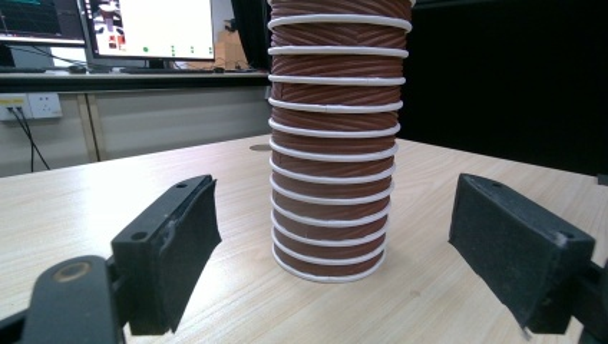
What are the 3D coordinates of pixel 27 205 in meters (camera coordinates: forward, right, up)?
(0.302, -0.270, -0.032)

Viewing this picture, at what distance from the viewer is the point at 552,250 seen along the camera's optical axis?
0.209 ft

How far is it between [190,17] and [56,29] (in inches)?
23.77

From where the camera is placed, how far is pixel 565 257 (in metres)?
0.06

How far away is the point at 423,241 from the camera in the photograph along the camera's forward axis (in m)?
0.26

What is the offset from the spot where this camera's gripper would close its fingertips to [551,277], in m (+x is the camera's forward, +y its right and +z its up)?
(-0.049, 0.042, -0.015)

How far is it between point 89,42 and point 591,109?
1.85 m

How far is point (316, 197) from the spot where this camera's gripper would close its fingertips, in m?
0.08

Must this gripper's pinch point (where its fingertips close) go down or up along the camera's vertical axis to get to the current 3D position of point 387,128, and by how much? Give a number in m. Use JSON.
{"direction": "up", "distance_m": 0.034}

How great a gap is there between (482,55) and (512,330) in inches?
27.99

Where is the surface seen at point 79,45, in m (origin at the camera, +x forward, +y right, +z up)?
(1.442, -1.050, 0.596)

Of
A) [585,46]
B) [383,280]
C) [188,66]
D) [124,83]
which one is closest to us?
[383,280]

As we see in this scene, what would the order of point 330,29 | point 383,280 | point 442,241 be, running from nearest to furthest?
point 330,29 < point 383,280 < point 442,241

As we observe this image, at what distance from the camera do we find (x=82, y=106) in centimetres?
122.1

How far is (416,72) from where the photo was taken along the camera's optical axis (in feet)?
2.69

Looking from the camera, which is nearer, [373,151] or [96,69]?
[373,151]

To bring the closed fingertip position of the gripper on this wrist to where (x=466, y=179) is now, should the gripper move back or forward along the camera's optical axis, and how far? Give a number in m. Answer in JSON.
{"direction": "back", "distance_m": 0.020}

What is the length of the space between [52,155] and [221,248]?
131.9 centimetres

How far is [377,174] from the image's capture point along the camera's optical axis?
0.628 ft

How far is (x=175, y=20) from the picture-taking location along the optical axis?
163.7 centimetres

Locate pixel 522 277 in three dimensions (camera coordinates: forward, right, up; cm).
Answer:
(7.2, 5.1, -2.4)

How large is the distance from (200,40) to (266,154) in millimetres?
1520

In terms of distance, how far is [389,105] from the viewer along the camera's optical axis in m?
0.18

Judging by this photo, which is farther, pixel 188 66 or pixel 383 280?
pixel 188 66

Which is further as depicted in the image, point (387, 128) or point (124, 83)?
point (124, 83)

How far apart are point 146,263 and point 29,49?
1864 millimetres

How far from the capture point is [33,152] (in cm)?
114.6
